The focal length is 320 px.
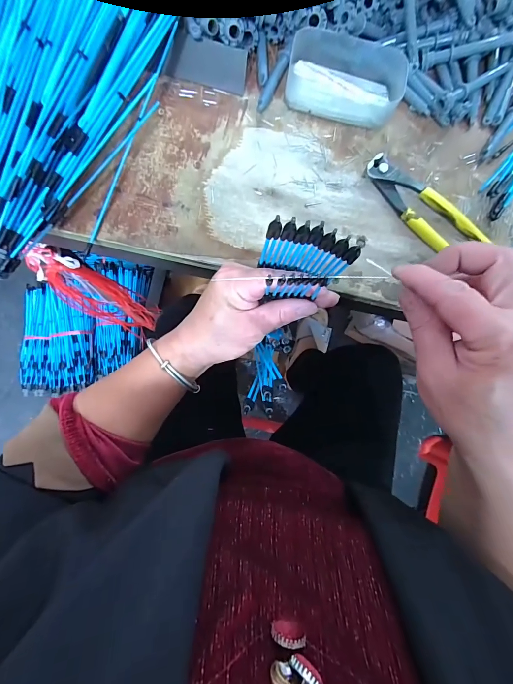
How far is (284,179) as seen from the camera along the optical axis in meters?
0.341

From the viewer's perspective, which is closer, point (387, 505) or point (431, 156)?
point (387, 505)

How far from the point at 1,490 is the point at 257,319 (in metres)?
0.212

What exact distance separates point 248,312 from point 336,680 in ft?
0.638

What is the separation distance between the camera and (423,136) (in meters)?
0.363

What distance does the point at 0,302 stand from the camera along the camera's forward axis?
42.14 inches

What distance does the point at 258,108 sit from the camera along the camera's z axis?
1.127ft

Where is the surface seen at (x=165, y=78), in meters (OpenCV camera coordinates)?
(-0.096, -0.279, 0.342)

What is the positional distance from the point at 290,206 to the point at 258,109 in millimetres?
112

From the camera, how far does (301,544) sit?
7.33 inches

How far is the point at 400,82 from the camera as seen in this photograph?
33.7 cm

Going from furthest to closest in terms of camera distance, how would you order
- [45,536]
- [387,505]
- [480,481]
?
[387,505] → [480,481] → [45,536]

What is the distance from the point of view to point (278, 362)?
1089 millimetres

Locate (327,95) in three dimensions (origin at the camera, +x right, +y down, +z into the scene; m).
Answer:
(0.075, -0.261, 0.341)

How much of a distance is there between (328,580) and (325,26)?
1.583 ft

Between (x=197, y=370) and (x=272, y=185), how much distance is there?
0.696ft

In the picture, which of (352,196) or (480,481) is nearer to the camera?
(480,481)

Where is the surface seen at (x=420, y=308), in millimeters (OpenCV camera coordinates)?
(97, -20, 190)

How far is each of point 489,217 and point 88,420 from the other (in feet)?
1.460

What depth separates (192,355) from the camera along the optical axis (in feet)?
0.832

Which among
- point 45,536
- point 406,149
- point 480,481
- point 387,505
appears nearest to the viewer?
point 45,536

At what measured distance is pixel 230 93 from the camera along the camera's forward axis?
348 millimetres

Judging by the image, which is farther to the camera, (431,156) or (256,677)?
(431,156)
